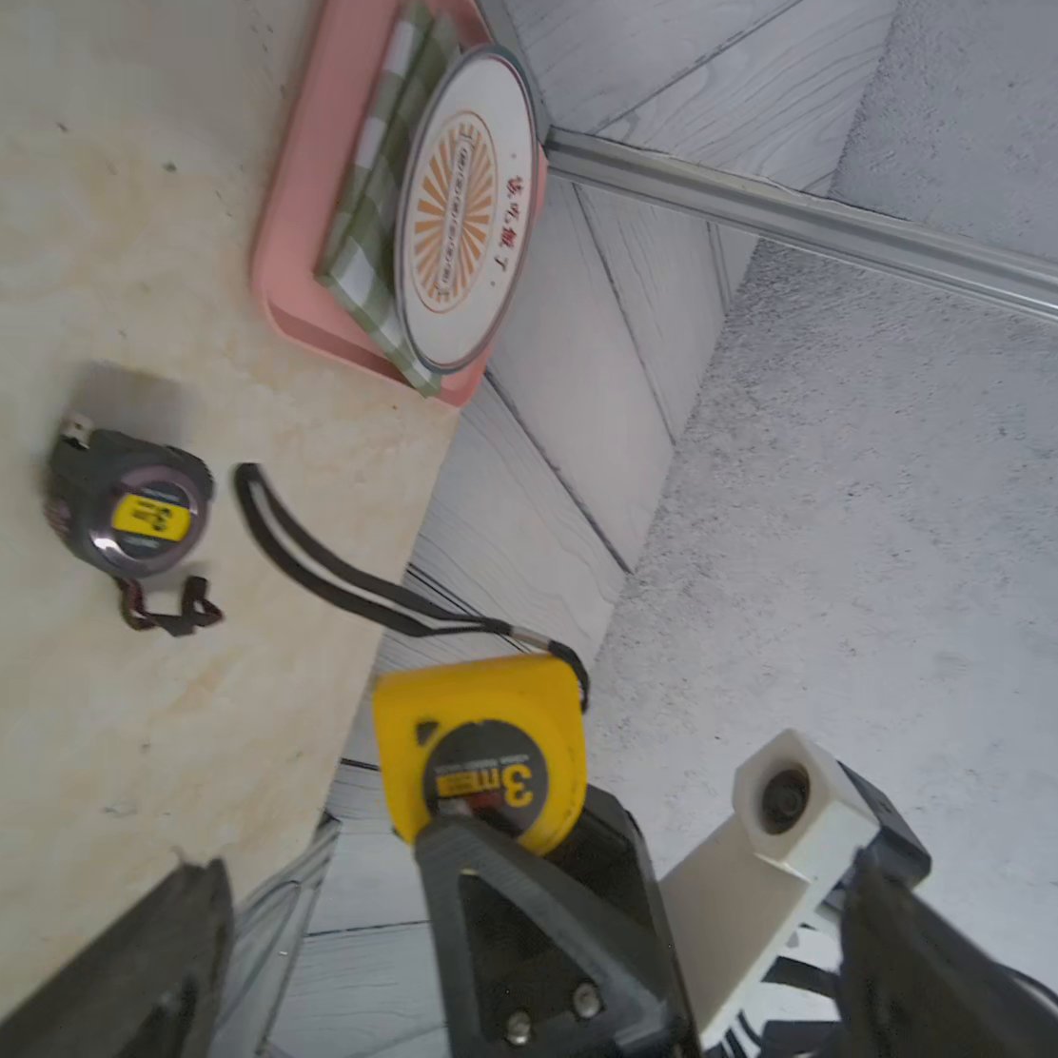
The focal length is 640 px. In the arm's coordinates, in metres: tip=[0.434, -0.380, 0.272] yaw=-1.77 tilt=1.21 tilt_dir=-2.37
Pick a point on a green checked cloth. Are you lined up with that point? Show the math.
Green checked cloth: at (363, 213)
Going straight down, the gripper lands: left of the picture
Gap right in the picture: about 0.257 m
Gap up in the picture: about -0.115 m
Picture right, in the arm's axes = (cos(yaw), sin(yaw)) = (cos(-1.77), sin(-1.77)) = (-0.198, -0.980)
Picture up, in the arm's axes = (-sin(yaw), cos(yaw)) = (0.980, -0.198)
Move = gap right * picture right + gap up * picture up = 0.257 * (-0.198, -0.980) + (-0.115) * (0.980, -0.198) = (-0.164, -0.229) m
Goal = tip + move = (0.434, -0.380) + (-0.164, -0.229) = (0.270, -0.609) m
Length of the move = sqrt((-0.164)^2 + (-0.229)^2) = 0.282 m
Lined up (within 0.02 m)? 0.282 >= 0.02, so no
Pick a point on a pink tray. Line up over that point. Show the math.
Pink tray: at (298, 213)
Going straight down, the gripper lands: left of the picture
Gap right in the picture: about 0.222 m
Gap up in the picture: about -0.098 m
Picture right, in the arm's axes = (cos(yaw), sin(yaw)) = (cos(-1.77), sin(-1.77)) = (-0.198, -0.980)
Picture up, in the arm's axes = (-sin(yaw), cos(yaw)) = (0.980, -0.198)
Move = gap right * picture right + gap up * picture up = 0.222 * (-0.198, -0.980) + (-0.098) * (0.980, -0.198) = (-0.140, -0.198) m
Goal = tip + move = (0.434, -0.380) + (-0.140, -0.198) = (0.294, -0.578) m
Length of the move = sqrt((-0.140)^2 + (-0.198)^2) = 0.242 m
Already lined up (within 0.02 m)? 0.242 >= 0.02, so no
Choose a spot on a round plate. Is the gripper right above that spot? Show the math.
Round plate: at (463, 213)
Going straight down, the gripper lands: left of the picture
Gap right in the picture: about 0.356 m
Gap up in the picture: about -0.175 m
Picture right, in the arm's axes = (cos(yaw), sin(yaw)) = (cos(-1.77), sin(-1.77)) = (-0.198, -0.980)
Picture up, in the arm's axes = (-sin(yaw), cos(yaw)) = (0.980, -0.198)
Move = gap right * picture right + gap up * picture up = 0.356 * (-0.198, -0.980) + (-0.175) * (0.980, -0.198) = (-0.242, -0.314) m
Goal = tip + move = (0.434, -0.380) + (-0.242, -0.314) = (0.192, -0.694) m
Length of the move = sqrt((-0.242)^2 + (-0.314)^2) = 0.396 m
Lined up (within 0.02 m)? 0.396 >= 0.02, so no
